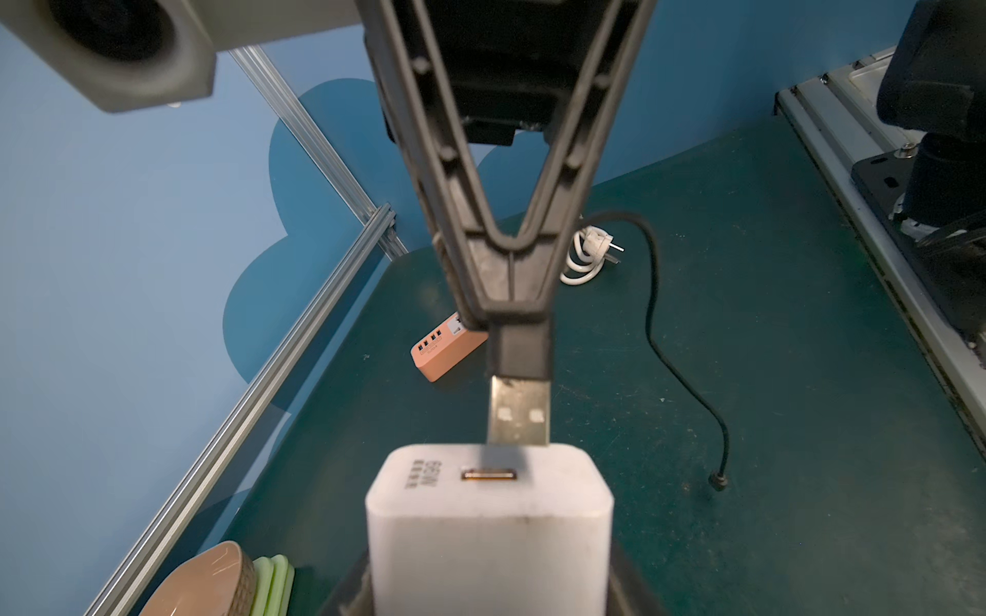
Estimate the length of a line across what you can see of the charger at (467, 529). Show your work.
Real size ≈ 4.6 cm
Edge pixels: (367, 529), (611, 529)
Apparent size = 611 - 367 = 244 px
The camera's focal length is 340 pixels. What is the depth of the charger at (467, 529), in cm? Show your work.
Distance = focal length · real size / apparent size = 340 · 4.6 / 244 = 6.4 cm
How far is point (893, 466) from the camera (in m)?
0.201
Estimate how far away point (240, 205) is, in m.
0.531
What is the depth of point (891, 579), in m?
0.177
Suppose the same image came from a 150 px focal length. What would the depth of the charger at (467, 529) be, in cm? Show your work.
Distance = focal length · real size / apparent size = 150 · 4.6 / 244 = 2.8 cm
